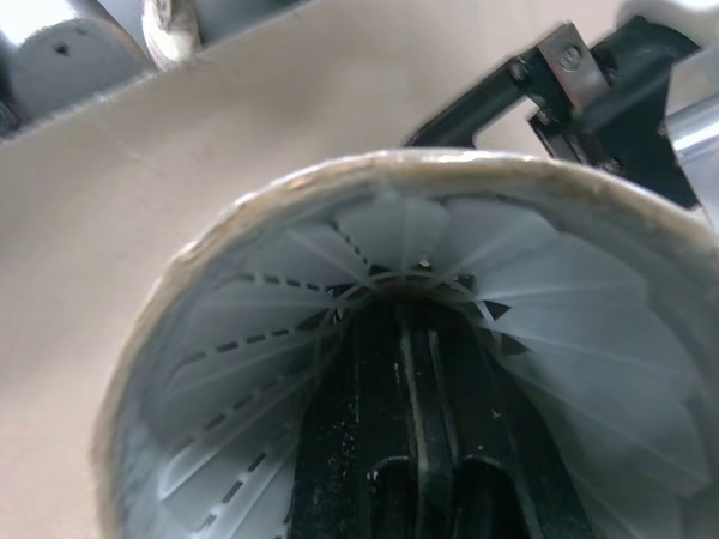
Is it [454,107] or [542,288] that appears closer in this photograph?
[542,288]

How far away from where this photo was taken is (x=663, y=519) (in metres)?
0.061

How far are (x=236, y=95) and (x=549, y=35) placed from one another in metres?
0.114

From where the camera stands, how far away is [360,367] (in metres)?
0.066

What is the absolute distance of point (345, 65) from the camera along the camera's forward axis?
0.193 m

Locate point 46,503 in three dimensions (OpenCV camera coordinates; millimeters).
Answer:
(-96, 72, 141)

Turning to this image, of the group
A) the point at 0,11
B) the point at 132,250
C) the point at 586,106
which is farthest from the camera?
the point at 0,11

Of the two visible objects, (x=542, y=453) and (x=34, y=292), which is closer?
(x=542, y=453)

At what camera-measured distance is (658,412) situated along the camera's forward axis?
0.060 meters

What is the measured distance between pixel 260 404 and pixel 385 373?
0.076 feet

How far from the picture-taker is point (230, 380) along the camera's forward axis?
0.067 meters

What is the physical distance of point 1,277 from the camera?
0.147 meters

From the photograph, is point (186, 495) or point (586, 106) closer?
point (186, 495)

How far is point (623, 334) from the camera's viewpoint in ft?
0.203

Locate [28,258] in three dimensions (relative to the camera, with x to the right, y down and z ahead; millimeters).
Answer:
(-107, -4, 150)

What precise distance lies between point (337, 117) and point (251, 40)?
0.045 m

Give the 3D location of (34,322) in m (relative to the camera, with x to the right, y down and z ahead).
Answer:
(-0.104, 0.017, 0.148)

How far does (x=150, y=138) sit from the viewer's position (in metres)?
0.167

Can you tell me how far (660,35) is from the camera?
0.381 ft

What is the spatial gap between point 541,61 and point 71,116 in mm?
152

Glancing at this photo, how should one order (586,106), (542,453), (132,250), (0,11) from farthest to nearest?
(0,11)
(132,250)
(586,106)
(542,453)

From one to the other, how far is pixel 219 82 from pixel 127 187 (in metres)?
0.053

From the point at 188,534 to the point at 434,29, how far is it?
0.700 ft
